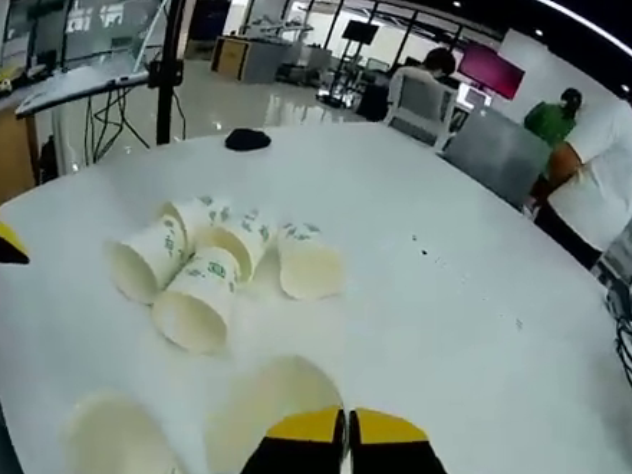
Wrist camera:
Prompt: The spot at (x=438, y=109) vs the spot at (x=321, y=302): how much deeper into the scene is the first?
1) 279 centimetres
2) 1113 centimetres
3) 558 centimetres
4) 140 centimetres
Response: 4

Prompt: The upright cup located at (x=121, y=448) is how far from the camera?
1) 7 centimetres
2) 5 centimetres
3) 11 centimetres
4) 16 centimetres
Response: 4

Prompt: Estimate how far from the lens the spot at (x=374, y=198) is.
1) 36 centimetres
2) 23 centimetres
3) 15 centimetres
4) 57 centimetres
Response: 4

Prompt: Need depth of the spot at (x=535, y=95) from the camera.
1) 146 centimetres
2) 285 centimetres
3) 1084 centimetres
4) 556 centimetres
Response: 2

Prompt: Out of the spot at (x=118, y=316) and the spot at (x=220, y=210), which one is the farther away?
1) the spot at (x=118, y=316)
2) the spot at (x=220, y=210)
Response: 2

Prompt: How far into the scene is the spot at (x=339, y=135), counting from the camera?
1) 152 centimetres
2) 83 centimetres
Response: 2

